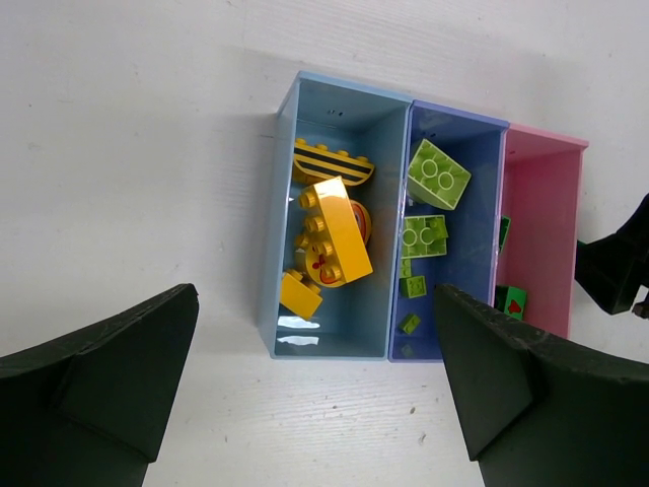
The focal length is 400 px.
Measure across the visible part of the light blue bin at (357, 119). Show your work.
Real size ≈ 16.7 cm
Edge pixels: (320, 357), (348, 82)
Size in pixels = sqrt((348 - 320)^2 + (357 - 82)^2) = 276 px
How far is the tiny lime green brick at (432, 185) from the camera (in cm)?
28.7
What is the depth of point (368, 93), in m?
0.242
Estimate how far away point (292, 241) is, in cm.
29.9
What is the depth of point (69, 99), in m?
0.258
